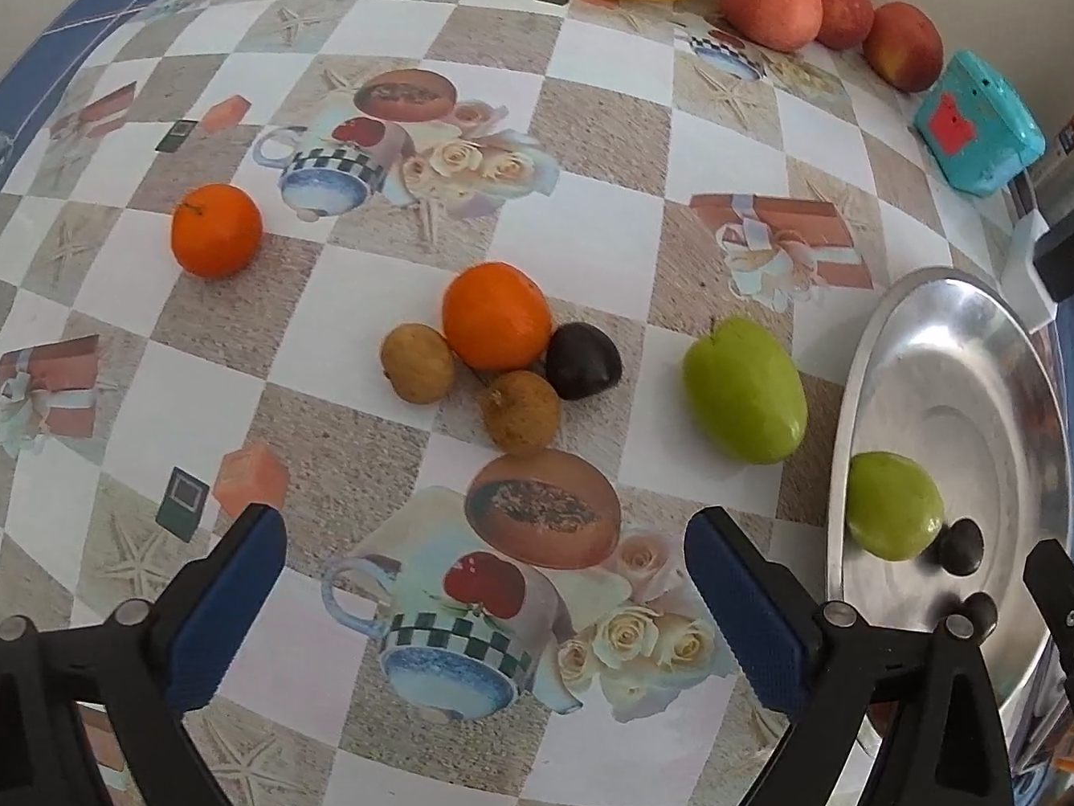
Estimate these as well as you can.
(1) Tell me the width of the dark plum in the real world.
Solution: 26 mm
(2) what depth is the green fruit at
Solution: 136 mm
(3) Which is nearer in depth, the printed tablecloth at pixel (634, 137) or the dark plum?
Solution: the dark plum
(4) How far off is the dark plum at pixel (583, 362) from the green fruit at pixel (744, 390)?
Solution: 52 mm
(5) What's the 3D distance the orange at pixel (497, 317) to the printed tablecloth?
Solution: 127 mm
